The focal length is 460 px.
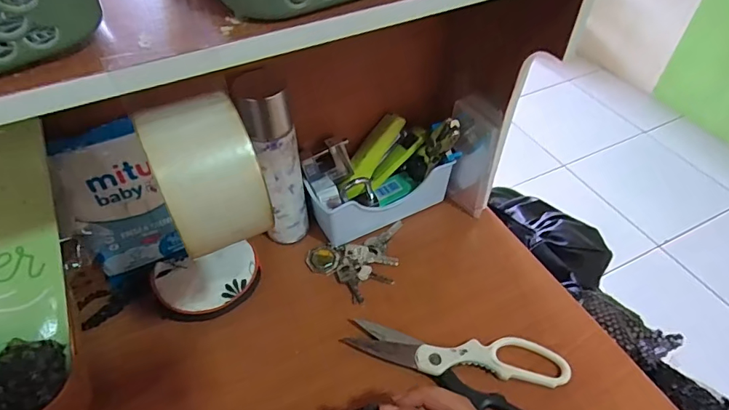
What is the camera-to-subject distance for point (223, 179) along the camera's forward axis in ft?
0.756

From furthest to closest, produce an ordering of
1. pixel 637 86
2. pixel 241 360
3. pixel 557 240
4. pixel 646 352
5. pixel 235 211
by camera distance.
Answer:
1. pixel 637 86
2. pixel 646 352
3. pixel 557 240
4. pixel 241 360
5. pixel 235 211

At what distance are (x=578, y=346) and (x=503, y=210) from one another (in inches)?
14.21

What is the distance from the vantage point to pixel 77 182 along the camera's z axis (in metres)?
0.384

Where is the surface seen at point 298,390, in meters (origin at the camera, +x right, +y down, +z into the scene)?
(-0.059, 0.165, 0.412)

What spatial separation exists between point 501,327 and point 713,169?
1641 millimetres

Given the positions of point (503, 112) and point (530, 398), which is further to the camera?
point (503, 112)

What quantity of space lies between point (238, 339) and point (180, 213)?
249 mm

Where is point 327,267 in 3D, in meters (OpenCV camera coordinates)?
(-0.039, 0.067, 0.492)

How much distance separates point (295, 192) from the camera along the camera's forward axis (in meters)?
0.467

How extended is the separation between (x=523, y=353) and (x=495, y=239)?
0.140 metres

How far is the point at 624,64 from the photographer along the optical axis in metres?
1.969

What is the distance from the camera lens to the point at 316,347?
438mm

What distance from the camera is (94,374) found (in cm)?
39.3

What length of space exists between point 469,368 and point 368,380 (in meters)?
0.091

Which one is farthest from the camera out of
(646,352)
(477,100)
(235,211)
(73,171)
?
(646,352)

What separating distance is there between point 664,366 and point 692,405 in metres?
0.058

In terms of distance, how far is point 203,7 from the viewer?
0.233m

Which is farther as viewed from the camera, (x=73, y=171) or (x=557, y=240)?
(x=557, y=240)

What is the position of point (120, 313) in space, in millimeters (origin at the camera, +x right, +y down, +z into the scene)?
(-240, 107, 456)

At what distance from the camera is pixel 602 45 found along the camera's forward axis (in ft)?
6.613

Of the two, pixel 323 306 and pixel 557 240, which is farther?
pixel 557 240

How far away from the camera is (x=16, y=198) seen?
0.330 meters
